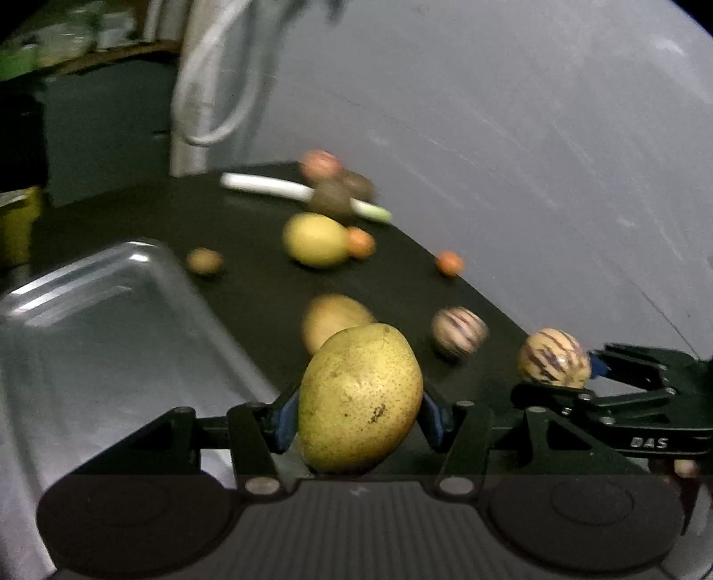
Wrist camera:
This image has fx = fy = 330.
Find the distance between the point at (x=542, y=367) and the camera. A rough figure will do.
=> As far as I can tell, the point at (x=542, y=367) is 7 inches from the camera.
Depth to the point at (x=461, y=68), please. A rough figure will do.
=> Relative to the camera, the point at (x=461, y=68) sits at a depth of 13 inches.
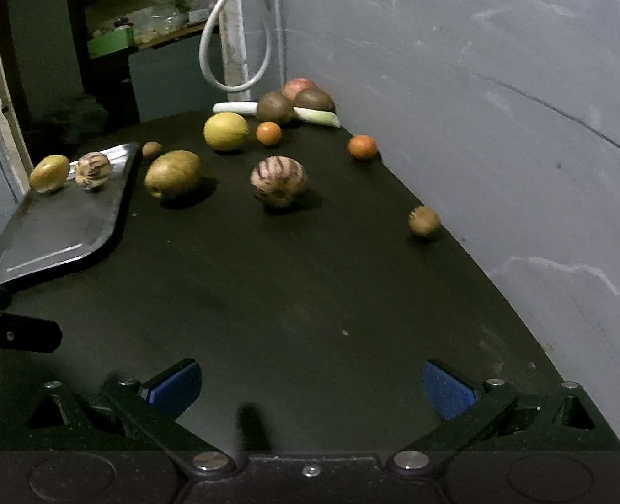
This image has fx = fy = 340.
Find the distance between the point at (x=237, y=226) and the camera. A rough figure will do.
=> As far as I can tell, the point at (x=237, y=226) is 12 inches from the camera.
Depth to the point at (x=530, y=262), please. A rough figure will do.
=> Relative to the camera, the point at (x=530, y=262) sits at a depth of 8 inches.
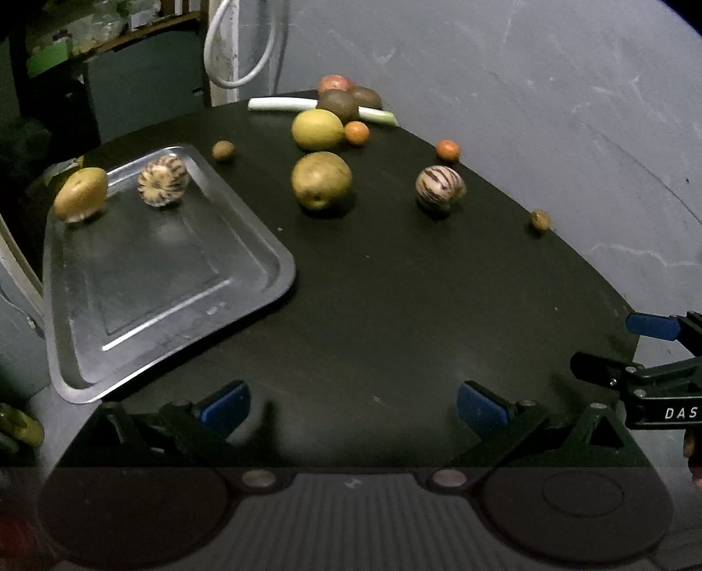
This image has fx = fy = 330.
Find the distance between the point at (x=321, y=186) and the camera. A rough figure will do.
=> As far as I can tell, the point at (x=321, y=186) is 10 inches from the camera.
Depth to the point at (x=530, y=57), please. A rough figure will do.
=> Relative to the camera, the point at (x=530, y=57) sits at a depth of 10 inches.
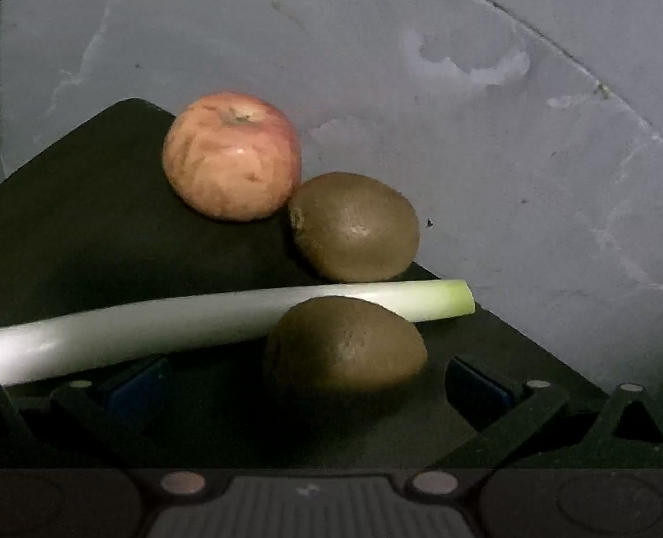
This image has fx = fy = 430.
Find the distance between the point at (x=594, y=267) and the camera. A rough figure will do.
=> As far as I can tell, the point at (x=594, y=267) is 8 inches from the camera.
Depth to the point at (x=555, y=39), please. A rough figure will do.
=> Relative to the camera, the point at (x=555, y=39) sits at a depth of 5 inches.
